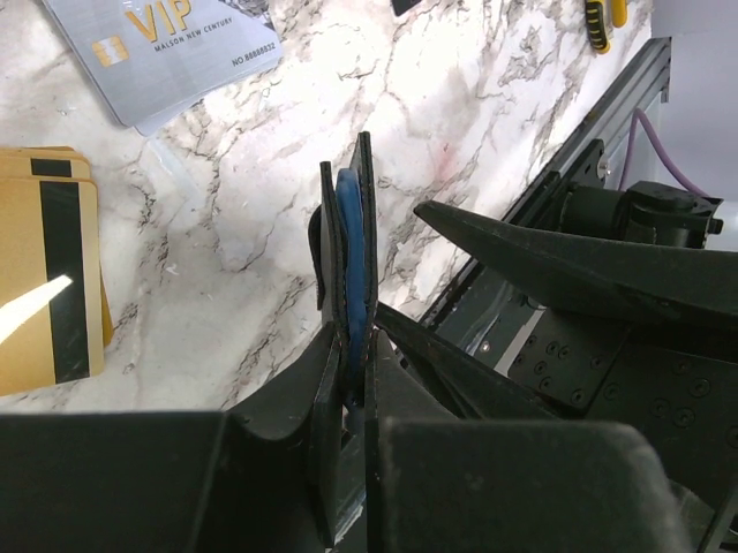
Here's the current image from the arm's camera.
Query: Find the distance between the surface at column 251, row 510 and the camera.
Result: It's roughly 4.2 centimetres from the lens.
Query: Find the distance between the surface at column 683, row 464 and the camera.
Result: It's roughly 12.2 centimetres from the lens.
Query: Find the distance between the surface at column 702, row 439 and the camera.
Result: It's roughly 12.2 centimetres from the lens.
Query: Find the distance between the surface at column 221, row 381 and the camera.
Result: It's roughly 25.5 centimetres from the lens.
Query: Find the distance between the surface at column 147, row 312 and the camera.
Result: It's roughly 21.6 centimetres from the lens.
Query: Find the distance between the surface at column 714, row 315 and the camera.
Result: It's roughly 12.4 centimetres from the lens.
